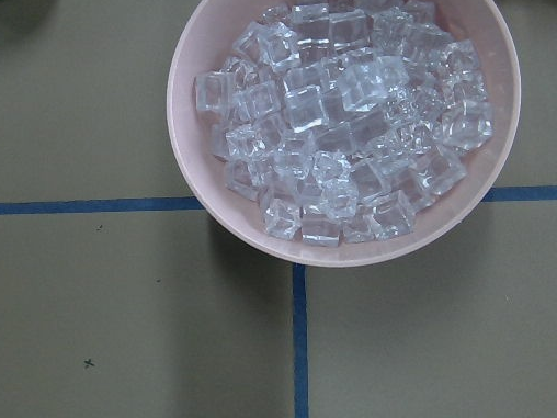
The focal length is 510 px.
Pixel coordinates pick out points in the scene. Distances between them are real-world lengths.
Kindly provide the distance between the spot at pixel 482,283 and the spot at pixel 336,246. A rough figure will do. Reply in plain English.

Around 12 centimeters, point to point.

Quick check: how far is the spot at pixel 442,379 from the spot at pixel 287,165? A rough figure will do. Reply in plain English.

The distance is about 19 centimeters.

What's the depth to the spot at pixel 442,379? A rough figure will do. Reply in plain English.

Depth: 37 centimeters.

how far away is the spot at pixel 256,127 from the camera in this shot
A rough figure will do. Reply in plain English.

Close to 33 centimeters.

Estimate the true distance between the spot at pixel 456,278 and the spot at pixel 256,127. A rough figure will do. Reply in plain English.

It comes to 18 centimeters.

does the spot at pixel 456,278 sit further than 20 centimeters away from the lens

yes

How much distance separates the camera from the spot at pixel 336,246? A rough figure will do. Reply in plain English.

That's 32 centimeters.

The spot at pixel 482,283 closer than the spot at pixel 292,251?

no

